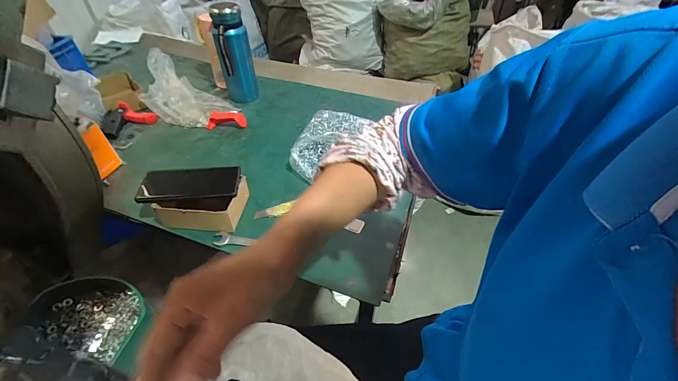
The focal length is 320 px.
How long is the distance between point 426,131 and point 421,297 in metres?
1.306

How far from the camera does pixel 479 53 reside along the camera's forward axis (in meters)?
1.311

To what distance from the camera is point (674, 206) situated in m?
0.141

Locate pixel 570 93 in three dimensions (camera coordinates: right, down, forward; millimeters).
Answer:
(142, -60, 193)

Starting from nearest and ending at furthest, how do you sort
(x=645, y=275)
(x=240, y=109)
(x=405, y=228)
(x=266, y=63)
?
(x=645, y=275) → (x=405, y=228) → (x=240, y=109) → (x=266, y=63)

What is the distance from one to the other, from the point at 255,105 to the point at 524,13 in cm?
98.5

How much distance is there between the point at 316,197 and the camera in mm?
288

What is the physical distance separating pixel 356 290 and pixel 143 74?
0.792m

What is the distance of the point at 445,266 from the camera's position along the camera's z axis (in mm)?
1513

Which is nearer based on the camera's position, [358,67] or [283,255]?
[283,255]

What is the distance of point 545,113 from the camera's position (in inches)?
8.25

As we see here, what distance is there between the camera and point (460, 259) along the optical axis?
153.0 cm

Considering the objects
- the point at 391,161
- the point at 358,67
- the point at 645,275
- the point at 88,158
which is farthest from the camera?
the point at 358,67

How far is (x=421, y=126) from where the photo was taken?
31.9cm

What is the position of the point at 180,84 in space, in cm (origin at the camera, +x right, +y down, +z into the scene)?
(-35.4, -23.5, 71.3)

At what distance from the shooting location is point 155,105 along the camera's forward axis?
27.62 inches

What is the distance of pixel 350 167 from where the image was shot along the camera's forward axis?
1.051 feet

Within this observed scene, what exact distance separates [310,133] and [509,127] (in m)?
0.535

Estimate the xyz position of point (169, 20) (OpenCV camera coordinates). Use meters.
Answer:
(-0.550, -0.553, 1.040)

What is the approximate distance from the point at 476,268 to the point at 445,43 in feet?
3.441

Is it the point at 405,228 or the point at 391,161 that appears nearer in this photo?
the point at 391,161

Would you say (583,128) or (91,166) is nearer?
(583,128)

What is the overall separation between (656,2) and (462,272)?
117.4 centimetres
